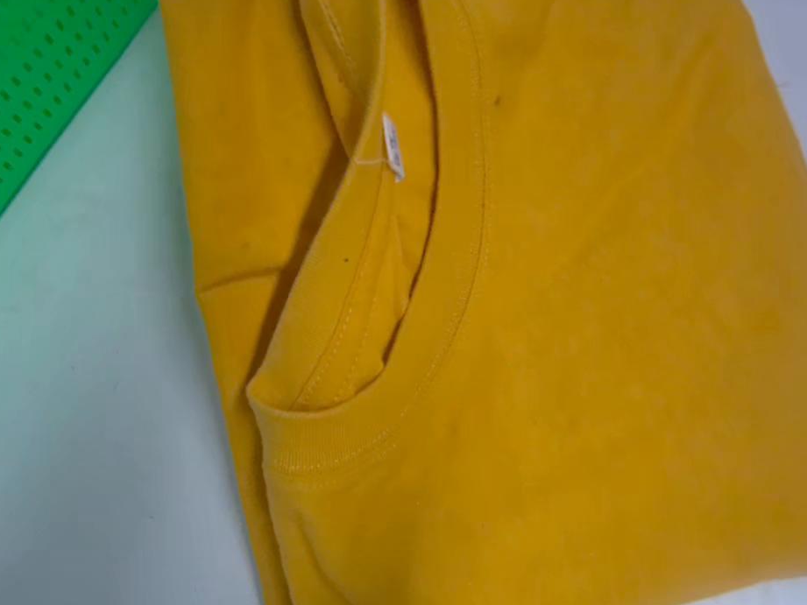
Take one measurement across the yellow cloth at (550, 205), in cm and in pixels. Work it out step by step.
Real span ≈ 21.9 cm
Endpoints: (197, 281), (798, 152)
Span in pixels = sqrt((798 - 197)^2 + (281 - 152)^2) = 615 px
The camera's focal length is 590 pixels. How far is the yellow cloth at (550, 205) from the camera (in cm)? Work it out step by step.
Distance = focal length * real span / span in pixels = 590 * 21.9 / 615 = 21.0 cm
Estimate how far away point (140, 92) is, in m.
0.281
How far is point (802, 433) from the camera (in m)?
0.193
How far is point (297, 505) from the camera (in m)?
0.193
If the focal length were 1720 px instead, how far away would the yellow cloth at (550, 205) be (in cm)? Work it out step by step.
Distance = focal length * real span / span in pixels = 1720 * 21.9 / 615 = 61.2 cm
